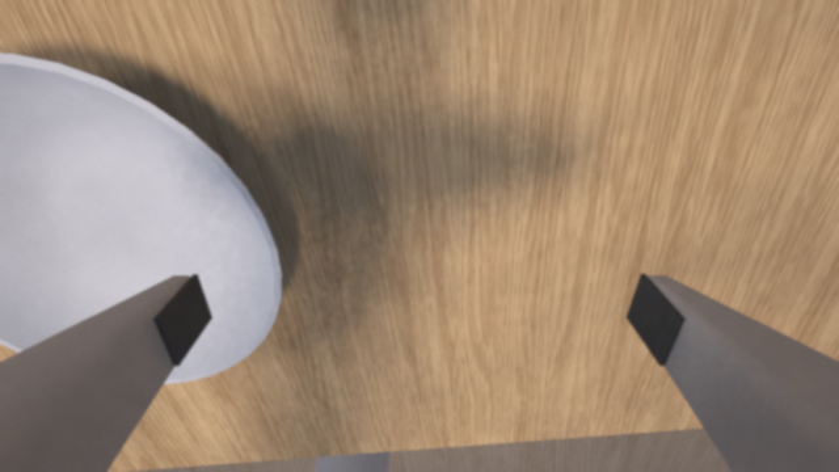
### Along the line the hand is pointing, how far ahead of the fingertips does the bowl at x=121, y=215 lie? Reply in plain English.
Only counting the approach direction, the bowl is forward of the fingertip plane by 3.9 inches.

### what correction lines the end effector up with the surface at x=395, y=328? horizontal and vertical
Reply in plain English.
You point straight at the surface at x=395, y=328 after moving 0.6 inches left and 4.2 inches down.

### Do you know how far the fingertips are from the surface at x=649, y=172? Reply in plain English.
Straight-line range from the fingertips to the surface at x=649, y=172: 6.0 inches.

### Measure how far the surface at x=542, y=222 is from the gripper's fingertips. Reply in plain English.
Straight-line range from the fingertips to the surface at x=542, y=222: 5.1 inches.

### What's the camera's distance to the surface at x=395, y=328? Reply in plain English.
The surface at x=395, y=328 is at a depth of 9.1 inches.

### quick check: the bowl left or right of the tool tip
Reply in plain English.
The bowl is positioned to the gripper's left.

